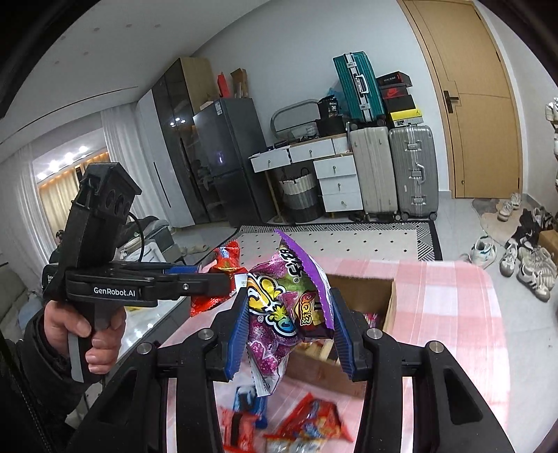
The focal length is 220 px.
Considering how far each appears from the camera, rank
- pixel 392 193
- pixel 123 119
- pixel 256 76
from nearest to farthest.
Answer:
pixel 392 193
pixel 256 76
pixel 123 119

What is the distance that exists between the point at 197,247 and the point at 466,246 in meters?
2.591

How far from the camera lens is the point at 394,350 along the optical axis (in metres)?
0.062

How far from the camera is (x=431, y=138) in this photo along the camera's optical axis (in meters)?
1.194

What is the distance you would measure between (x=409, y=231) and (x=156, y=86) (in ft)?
11.841

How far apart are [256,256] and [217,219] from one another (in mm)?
1375

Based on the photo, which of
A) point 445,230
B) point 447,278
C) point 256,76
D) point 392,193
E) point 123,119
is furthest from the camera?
point 123,119

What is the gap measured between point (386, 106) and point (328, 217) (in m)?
1.214

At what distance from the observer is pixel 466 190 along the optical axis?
5.308 ft

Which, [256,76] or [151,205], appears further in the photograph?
[151,205]

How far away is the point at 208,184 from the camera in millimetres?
2601

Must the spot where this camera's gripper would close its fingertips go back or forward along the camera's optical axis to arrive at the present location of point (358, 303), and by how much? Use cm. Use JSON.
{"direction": "forward", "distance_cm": 20.4}

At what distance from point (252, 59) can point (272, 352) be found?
2869 mm

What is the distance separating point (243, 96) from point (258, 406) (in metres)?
2.712

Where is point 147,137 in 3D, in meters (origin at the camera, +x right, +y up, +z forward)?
(-2.266, 1.678, 2.609)

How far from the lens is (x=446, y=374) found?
0.048 meters

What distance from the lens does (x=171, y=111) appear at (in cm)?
219.6

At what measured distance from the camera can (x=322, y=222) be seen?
6.737 feet

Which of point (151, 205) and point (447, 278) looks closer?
point (447, 278)

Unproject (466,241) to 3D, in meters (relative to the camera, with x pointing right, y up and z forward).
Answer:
(1.243, -0.002, 1.102)

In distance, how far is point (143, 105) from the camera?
2319mm

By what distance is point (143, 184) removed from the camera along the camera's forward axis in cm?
290.1

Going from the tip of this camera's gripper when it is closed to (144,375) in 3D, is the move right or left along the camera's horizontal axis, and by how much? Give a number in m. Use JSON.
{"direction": "left", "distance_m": 0.050}

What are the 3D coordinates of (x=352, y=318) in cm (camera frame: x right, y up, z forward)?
(2.8, -3.3, 8.6)

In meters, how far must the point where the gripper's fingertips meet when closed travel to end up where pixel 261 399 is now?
0.226

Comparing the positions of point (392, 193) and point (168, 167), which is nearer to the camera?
point (392, 193)

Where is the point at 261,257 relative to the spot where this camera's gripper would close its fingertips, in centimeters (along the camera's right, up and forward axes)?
(-21.9, -9.7, 161.7)
